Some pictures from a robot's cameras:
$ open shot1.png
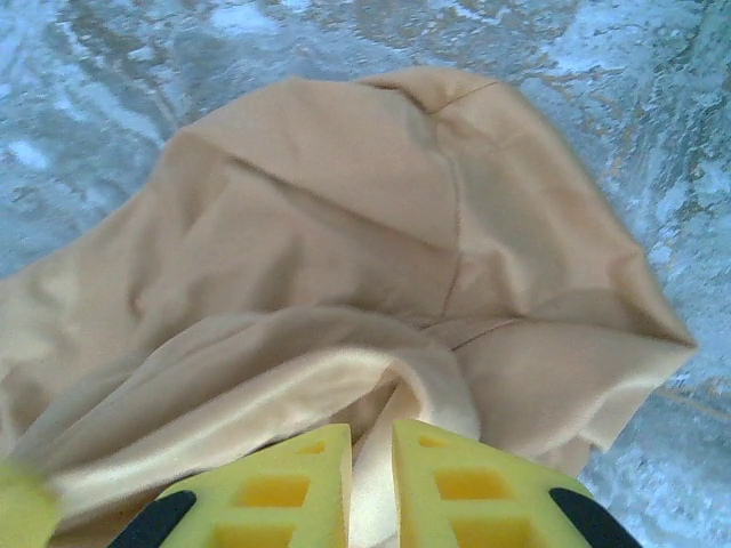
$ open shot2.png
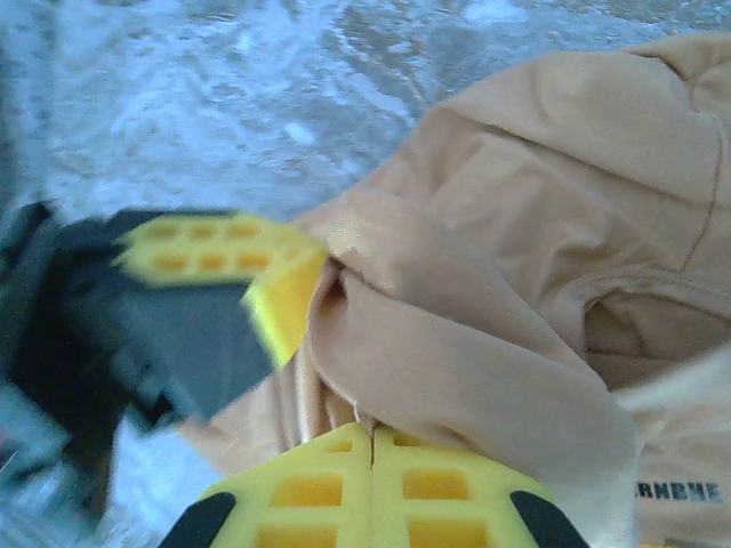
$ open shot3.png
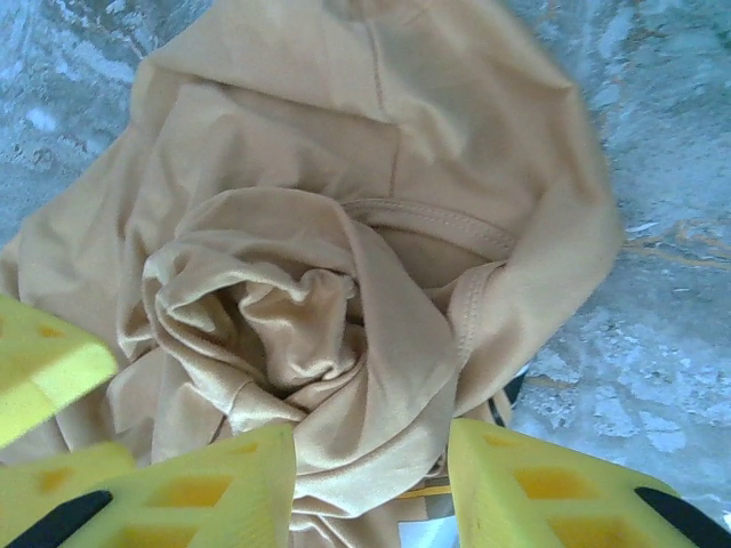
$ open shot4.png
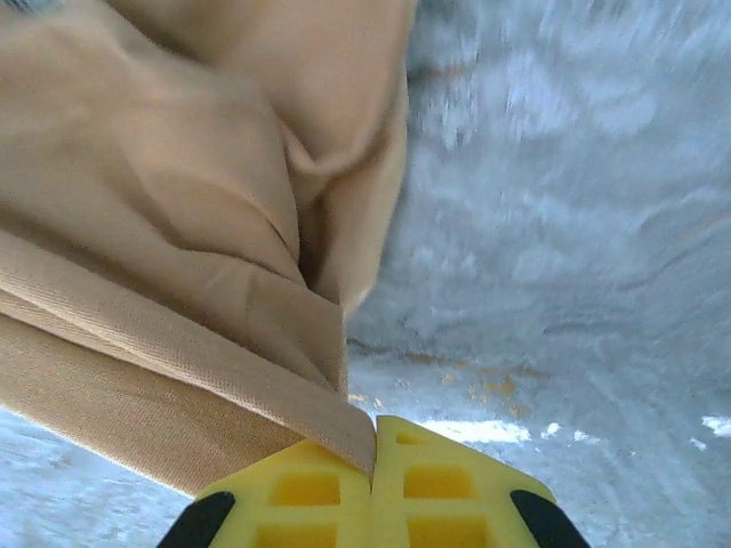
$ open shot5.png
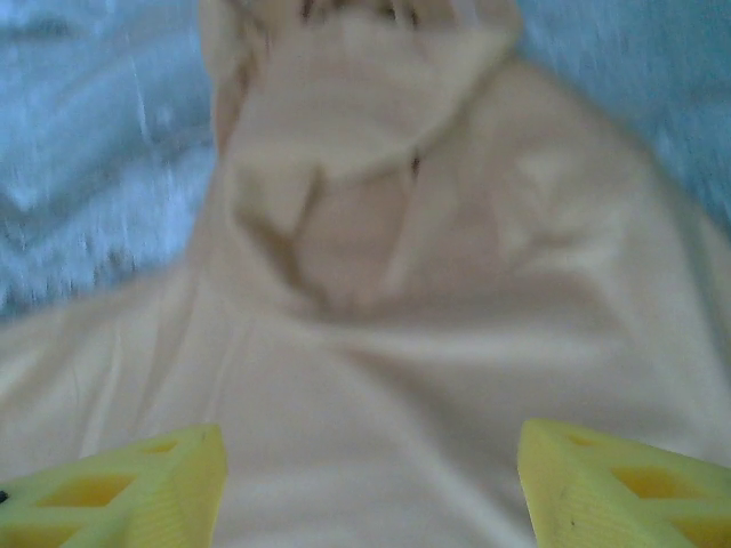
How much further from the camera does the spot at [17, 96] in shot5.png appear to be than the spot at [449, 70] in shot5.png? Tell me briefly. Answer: 5.5 centimetres farther.
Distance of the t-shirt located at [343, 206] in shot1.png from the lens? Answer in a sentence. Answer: It's 18.7 centimetres away.
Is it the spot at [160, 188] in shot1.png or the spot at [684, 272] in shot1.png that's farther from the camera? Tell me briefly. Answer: The spot at [160, 188] in shot1.png, I'd say.
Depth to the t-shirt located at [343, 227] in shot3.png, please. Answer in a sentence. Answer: It's roughly 17.0 centimetres from the lens.
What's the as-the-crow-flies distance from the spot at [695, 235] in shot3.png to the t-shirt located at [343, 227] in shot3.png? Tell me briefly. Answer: Approximately 12.5 centimetres.
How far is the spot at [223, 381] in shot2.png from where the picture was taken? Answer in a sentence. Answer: It's roughly 14.1 centimetres from the lens.
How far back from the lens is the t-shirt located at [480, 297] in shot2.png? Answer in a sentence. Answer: I'd say 9.9 centimetres.
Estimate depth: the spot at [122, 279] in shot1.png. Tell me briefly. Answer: Estimated at 22.7 centimetres.
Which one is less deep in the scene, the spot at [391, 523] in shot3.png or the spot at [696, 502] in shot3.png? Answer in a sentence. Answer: It looks like the spot at [696, 502] in shot3.png is nearer.
